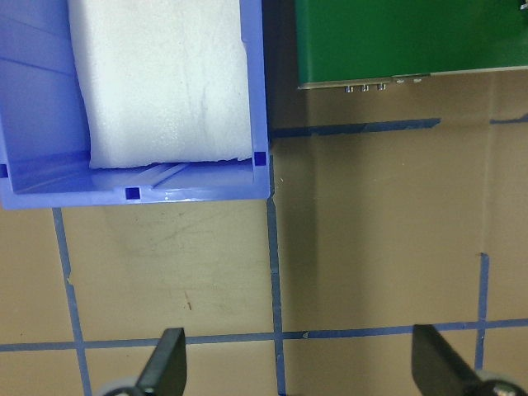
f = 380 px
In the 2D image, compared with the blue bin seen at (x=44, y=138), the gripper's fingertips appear lower.
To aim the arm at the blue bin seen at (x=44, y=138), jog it 20.1 centimeters to the left and 9.0 centimeters up.
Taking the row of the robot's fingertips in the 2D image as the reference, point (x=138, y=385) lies below it.
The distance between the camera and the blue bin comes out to 32.3 centimeters.
